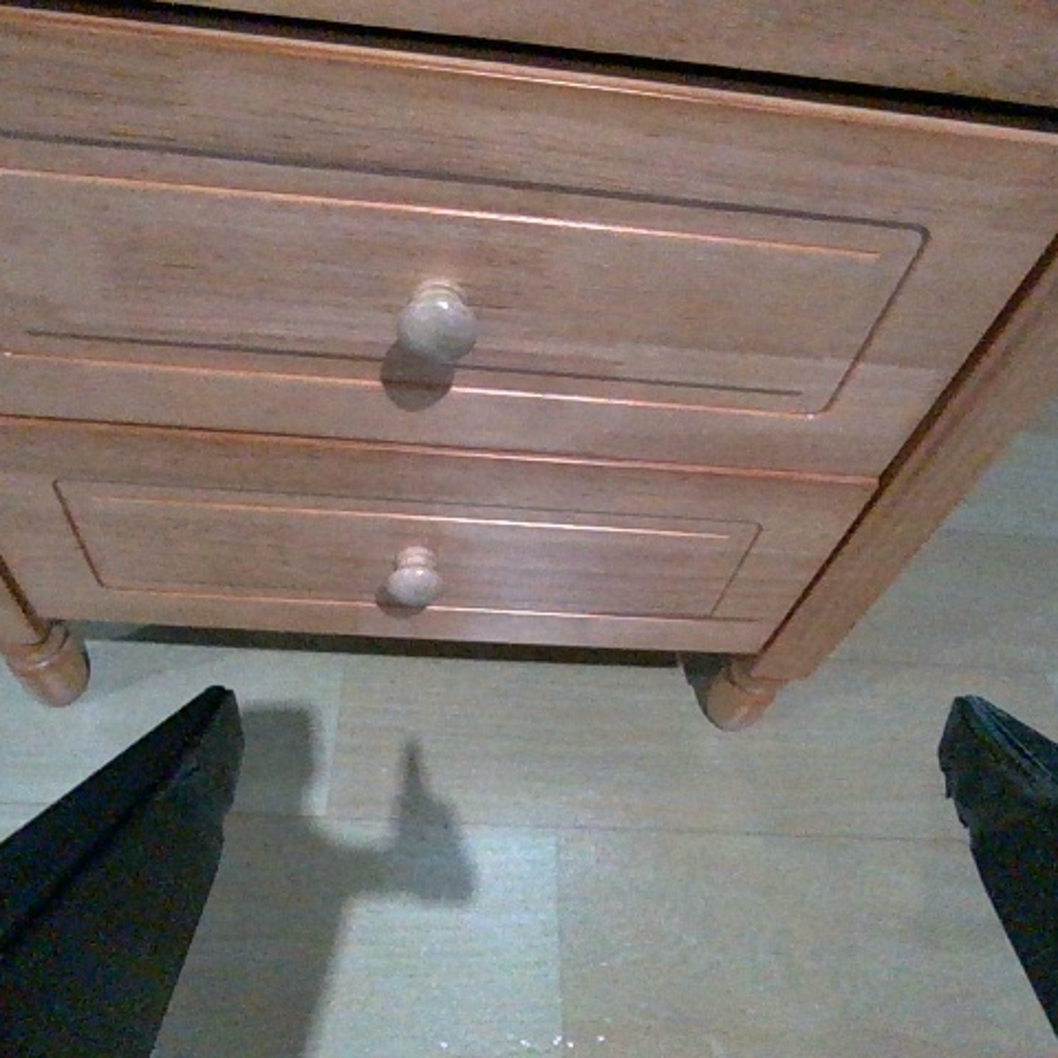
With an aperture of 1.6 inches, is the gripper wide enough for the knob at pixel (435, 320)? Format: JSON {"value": true}
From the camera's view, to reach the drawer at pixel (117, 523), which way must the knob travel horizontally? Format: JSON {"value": "left"}
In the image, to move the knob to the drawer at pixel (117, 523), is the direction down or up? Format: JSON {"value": "down"}
